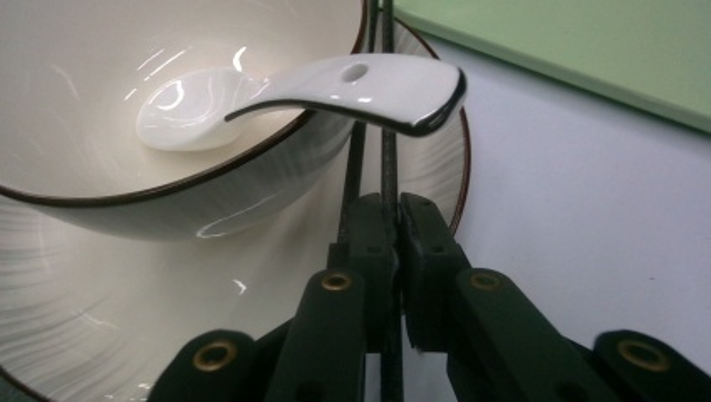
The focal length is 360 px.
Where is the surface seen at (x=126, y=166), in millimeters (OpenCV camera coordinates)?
(-82, -12, 131)

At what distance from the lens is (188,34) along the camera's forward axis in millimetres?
140

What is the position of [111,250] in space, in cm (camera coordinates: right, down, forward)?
(-9.4, 2.0, 14.0)

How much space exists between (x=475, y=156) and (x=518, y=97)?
42 mm

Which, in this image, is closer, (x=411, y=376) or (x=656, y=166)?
(x=411, y=376)

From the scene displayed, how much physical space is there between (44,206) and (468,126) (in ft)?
0.495

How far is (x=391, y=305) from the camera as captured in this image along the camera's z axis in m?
0.079

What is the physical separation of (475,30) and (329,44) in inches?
4.16

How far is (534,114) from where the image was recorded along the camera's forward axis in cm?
16.8

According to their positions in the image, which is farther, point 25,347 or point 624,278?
point 624,278

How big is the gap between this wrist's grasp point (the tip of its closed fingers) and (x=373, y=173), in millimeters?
44

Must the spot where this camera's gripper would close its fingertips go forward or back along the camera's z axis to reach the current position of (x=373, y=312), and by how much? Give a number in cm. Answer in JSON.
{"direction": "back", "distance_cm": 3.7}

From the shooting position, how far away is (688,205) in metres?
0.144

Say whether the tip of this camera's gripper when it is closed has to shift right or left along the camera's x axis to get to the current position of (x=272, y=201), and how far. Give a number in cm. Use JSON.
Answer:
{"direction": "left", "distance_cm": 3.3}

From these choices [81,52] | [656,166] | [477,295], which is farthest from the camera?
[656,166]

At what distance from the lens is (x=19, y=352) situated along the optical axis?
10.9 centimetres

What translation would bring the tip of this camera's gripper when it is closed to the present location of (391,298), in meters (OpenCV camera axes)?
(-0.002, 0.015, -0.033)

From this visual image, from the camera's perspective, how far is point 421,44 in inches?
5.80

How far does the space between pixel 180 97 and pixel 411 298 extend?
119mm

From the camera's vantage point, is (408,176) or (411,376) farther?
(408,176)

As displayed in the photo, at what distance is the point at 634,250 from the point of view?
13.7 centimetres

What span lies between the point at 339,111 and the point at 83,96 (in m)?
0.108

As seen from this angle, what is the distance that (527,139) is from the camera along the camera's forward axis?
0.162 metres

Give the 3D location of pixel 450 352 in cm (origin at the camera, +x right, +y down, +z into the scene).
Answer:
(2.0, 3.2, 7.5)

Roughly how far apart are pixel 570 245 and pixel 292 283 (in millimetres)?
107

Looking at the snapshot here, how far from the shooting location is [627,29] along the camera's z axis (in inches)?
7.32

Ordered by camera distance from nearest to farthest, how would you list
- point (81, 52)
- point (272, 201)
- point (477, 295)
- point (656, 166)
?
point (477, 295) < point (272, 201) < point (81, 52) < point (656, 166)
